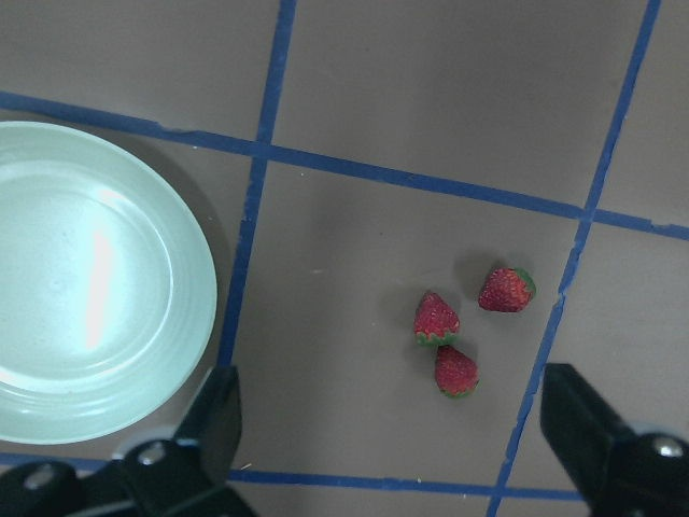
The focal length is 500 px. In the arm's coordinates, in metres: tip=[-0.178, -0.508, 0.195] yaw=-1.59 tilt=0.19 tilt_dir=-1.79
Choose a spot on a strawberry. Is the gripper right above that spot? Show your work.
Strawberry: pixel (508, 291)
Going straight down, the gripper lands at: (325, 248)
Offset right in the picture ≈ 0.122 m
Offset up in the picture ≈ -0.032 m
Picture right, in the arm's axes = (cos(yaw), sin(yaw)) = (cos(-1.59), sin(-1.59)) = (-0.019, -1.000)
Picture up, in the arm's axes = (-sin(yaw), cos(yaw)) = (1.000, -0.019)
Move = offset right × picture right + offset up × picture up = 0.122 × (-0.019, -1.000) + (-0.032) × (1.000, -0.019) = (-0.034, -0.121) m
Target = tip + move = (-0.178, -0.508) + (-0.034, -0.121) = (-0.212, -0.629) m
Distance to move = √((-0.034)² + (-0.121)²) = 0.126 m
Lined up (within 0.02 m)? 0.126 ≥ 0.02, so no
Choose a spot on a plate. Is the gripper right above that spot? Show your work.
Plate: pixel (109, 290)
Going straight down, the gripper lands at: (325, 248)
Offset right in the picture ≈ -0.138 m
Offset up in the picture ≈ -0.018 m
Picture right, in the arm's axes = (cos(yaw), sin(yaw)) = (cos(-1.59), sin(-1.59)) = (-0.019, -1.000)
Picture up, in the arm's axes = (-sin(yaw), cos(yaw)) = (1.000, -0.019)
Move = offset right × picture right + offset up × picture up = -0.138 × (-0.019, -1.000) + (-0.018) × (1.000, -0.019) = (-0.015, 0.138) m
Target = tip + move = (-0.178, -0.508) + (-0.015, 0.138) = (-0.193, -0.370) m
Distance to move = √((-0.015)² + 0.138²) = 0.139 m
Lined up (within 0.02 m)? 0.139 ≥ 0.02, so no
